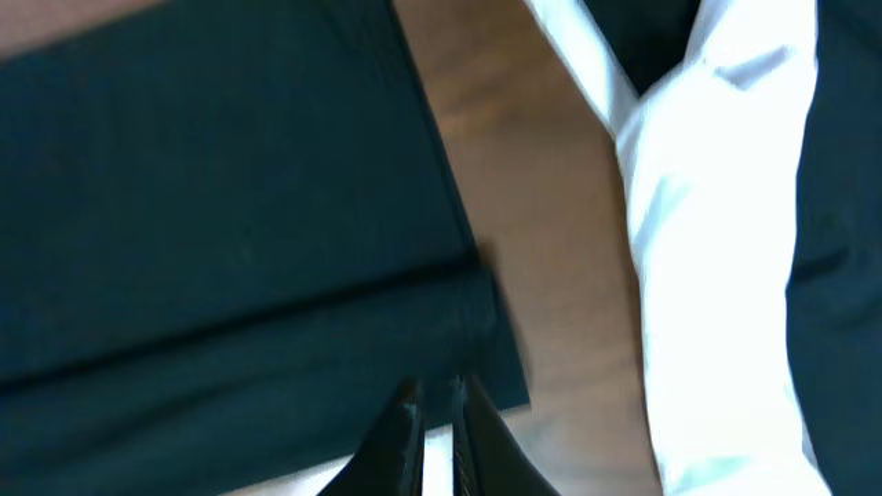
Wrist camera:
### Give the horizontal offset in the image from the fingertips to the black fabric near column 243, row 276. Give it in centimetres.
11.9 centimetres to the left.

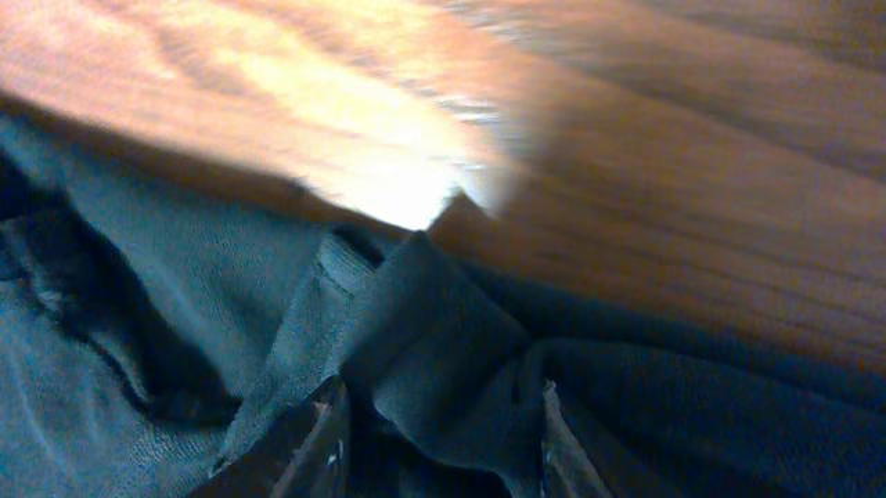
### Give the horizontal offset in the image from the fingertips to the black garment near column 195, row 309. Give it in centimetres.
6.7 centimetres to the left.

